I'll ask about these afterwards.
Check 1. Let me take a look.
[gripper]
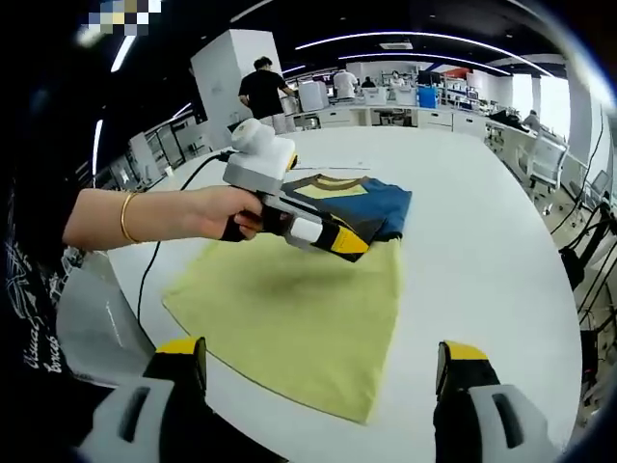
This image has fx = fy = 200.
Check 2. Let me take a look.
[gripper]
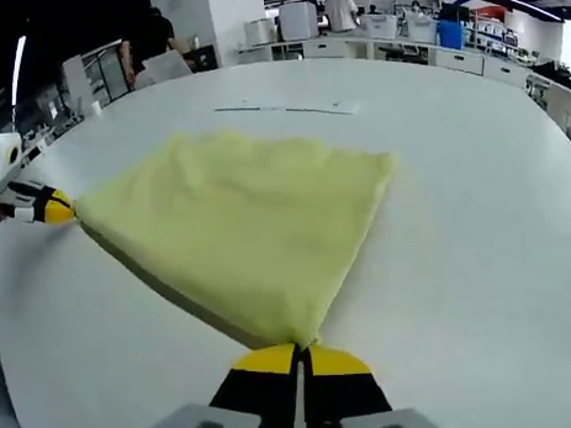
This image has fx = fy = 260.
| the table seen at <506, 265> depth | 13.8 cm |
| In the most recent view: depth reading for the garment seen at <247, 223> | 19.3 cm |
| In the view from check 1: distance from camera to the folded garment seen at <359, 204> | 36.8 cm |
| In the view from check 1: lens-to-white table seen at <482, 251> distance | 23.2 cm |
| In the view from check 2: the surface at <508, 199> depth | 18.7 cm |
